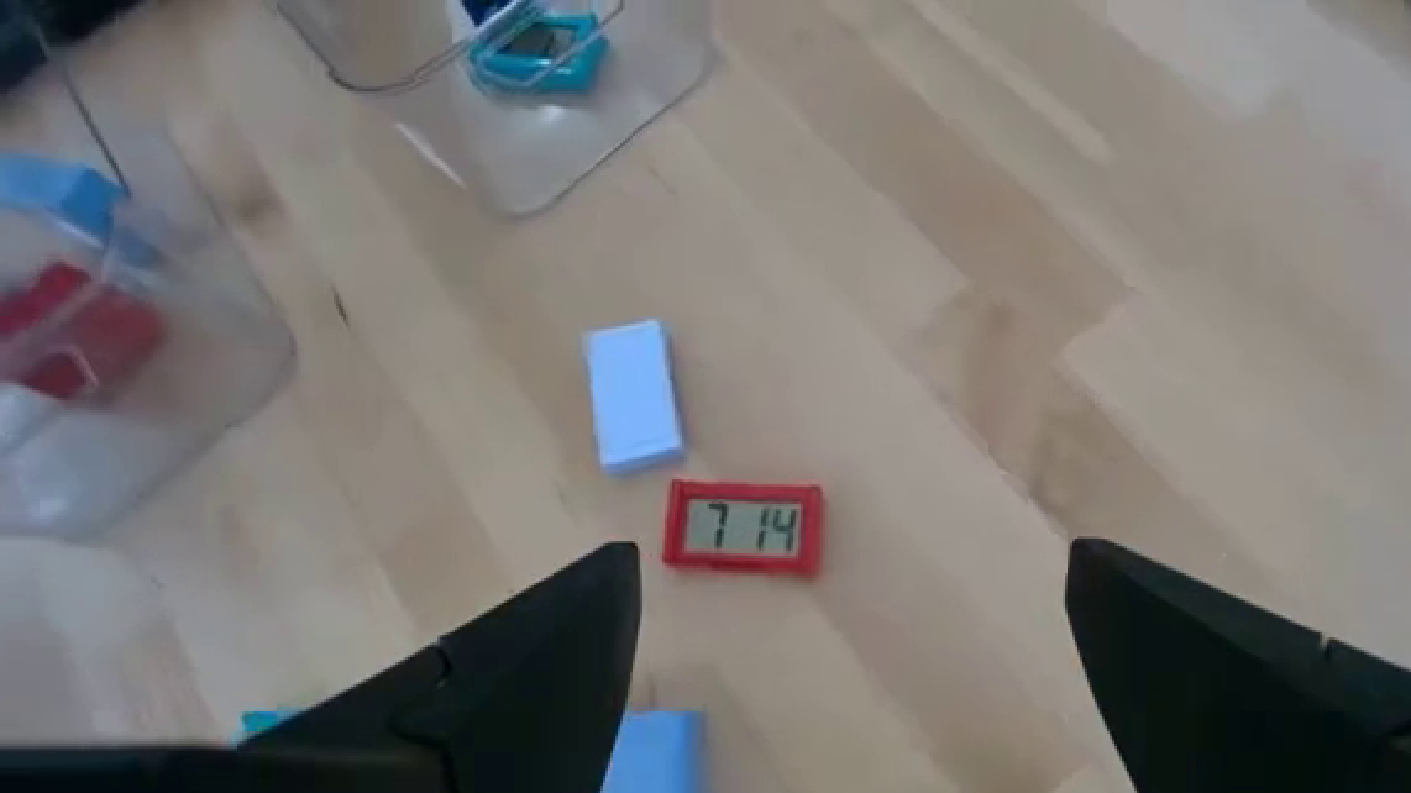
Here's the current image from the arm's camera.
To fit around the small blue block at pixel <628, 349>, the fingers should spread 0.04 metres.
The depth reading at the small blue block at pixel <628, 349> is 0.35 metres.
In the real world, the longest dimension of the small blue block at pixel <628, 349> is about 0.06 metres.
